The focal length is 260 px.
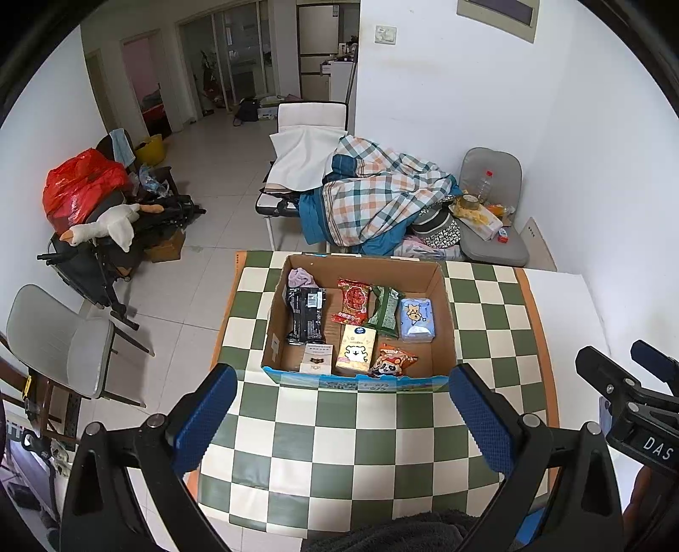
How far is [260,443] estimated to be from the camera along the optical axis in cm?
42.1

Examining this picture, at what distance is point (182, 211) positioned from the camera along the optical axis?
1547mm

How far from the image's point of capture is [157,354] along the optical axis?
47.19 inches

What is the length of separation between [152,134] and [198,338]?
4005mm

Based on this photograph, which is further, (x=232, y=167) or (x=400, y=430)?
(x=232, y=167)

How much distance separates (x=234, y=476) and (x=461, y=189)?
142.2cm

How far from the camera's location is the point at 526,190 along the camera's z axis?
1.081 metres

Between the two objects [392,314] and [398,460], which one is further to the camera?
[392,314]

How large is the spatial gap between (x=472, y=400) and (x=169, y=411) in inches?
58.13

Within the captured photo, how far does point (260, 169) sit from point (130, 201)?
3.981 ft

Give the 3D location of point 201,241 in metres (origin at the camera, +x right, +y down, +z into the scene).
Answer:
(-1.000, -0.332, 1.650)

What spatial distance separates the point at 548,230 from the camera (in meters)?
0.923

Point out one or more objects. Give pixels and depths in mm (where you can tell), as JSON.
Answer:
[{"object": "lilac cloth", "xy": [300, 278], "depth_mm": 527}, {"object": "green pack", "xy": [385, 312], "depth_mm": 524}, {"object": "black packet", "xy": [307, 314], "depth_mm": 527}, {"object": "green-and-white checkered table", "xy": [352, 442], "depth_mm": 429}, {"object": "toy goose", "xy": [106, 227]}, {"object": "plaid blanket", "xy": [374, 191], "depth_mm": 1066}]

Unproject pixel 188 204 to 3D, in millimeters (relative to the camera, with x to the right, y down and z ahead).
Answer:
(-1137, -618, 1617)

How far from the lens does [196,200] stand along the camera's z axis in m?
1.919

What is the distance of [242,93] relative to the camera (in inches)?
115.96

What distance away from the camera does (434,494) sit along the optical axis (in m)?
0.361

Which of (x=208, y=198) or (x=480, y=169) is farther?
(x=208, y=198)
